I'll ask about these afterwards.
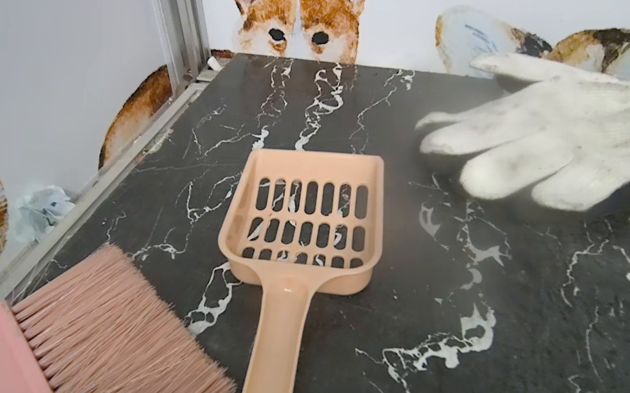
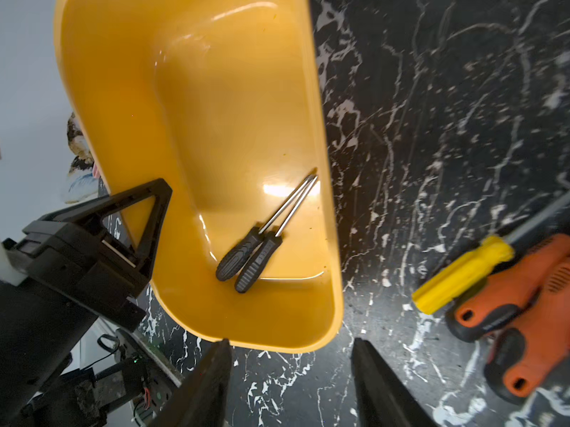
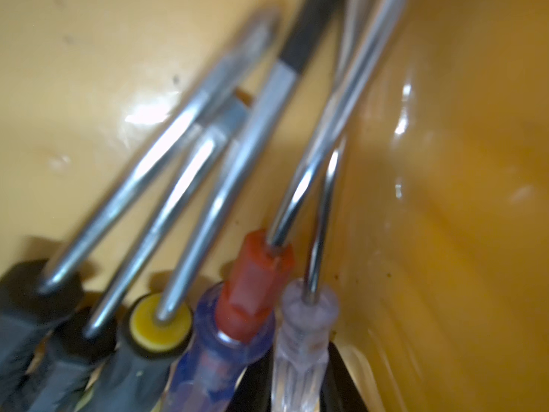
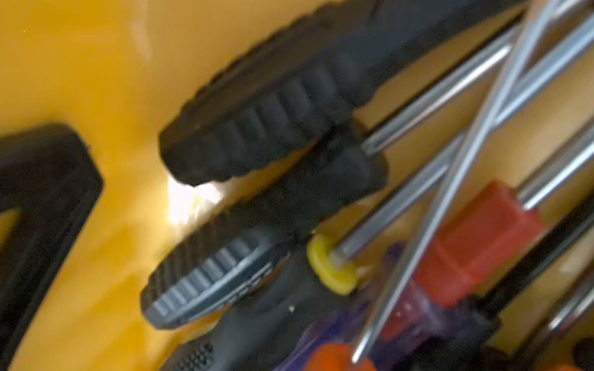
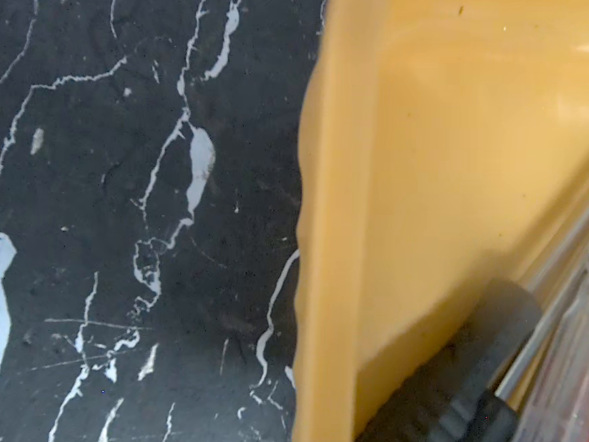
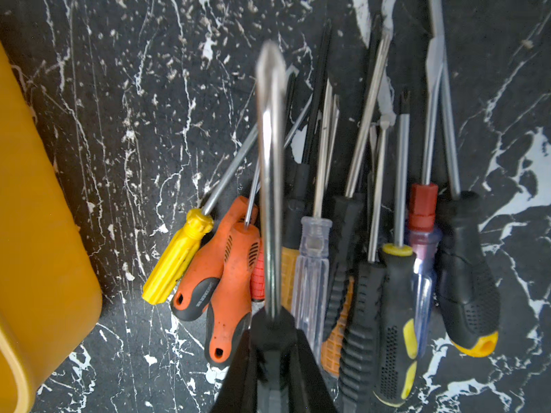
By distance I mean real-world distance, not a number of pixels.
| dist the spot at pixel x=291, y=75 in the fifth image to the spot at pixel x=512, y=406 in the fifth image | 11.9 centimetres |
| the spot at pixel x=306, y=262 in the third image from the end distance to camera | 9.2 centimetres |
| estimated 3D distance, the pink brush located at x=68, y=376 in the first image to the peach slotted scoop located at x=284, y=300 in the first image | 10.4 centimetres |
